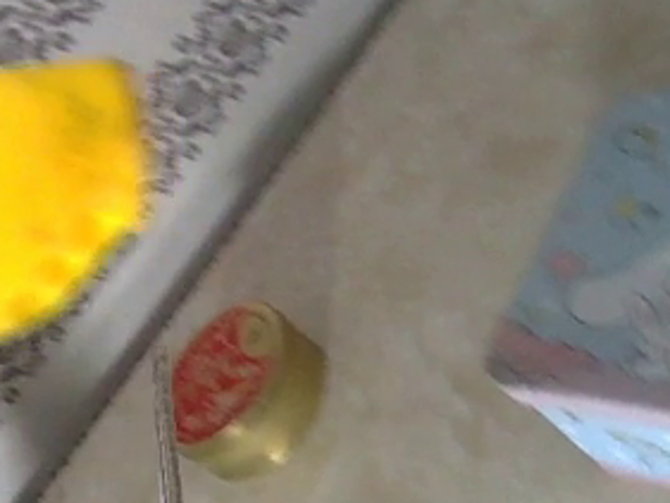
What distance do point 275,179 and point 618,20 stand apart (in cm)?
26.5

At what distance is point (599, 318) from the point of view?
32.9 cm

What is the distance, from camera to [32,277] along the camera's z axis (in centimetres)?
17.6

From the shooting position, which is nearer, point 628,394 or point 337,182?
point 628,394

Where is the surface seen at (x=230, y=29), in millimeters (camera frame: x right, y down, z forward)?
(-83, -174, 740)

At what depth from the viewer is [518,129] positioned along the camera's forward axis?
54.7cm

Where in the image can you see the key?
[168, 470]

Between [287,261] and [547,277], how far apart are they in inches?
11.58

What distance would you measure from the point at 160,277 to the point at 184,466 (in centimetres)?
22.0

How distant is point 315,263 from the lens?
23.71 inches

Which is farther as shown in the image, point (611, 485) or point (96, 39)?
point (96, 39)

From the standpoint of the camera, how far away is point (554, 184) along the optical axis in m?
0.501

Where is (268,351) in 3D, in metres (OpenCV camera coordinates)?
(-0.037, 0.054, 0.507)

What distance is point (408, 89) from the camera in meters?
0.654

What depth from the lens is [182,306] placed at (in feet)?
2.391

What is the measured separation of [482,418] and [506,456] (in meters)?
0.025

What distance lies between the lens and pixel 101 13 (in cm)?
68.4
